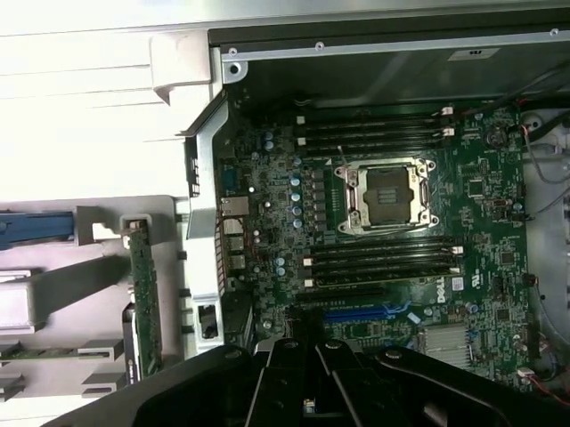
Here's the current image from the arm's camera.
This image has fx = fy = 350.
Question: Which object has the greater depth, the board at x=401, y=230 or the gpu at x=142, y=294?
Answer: board

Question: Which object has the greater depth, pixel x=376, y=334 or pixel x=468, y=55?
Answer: pixel x=376, y=334

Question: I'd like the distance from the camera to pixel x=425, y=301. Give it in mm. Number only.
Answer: 356

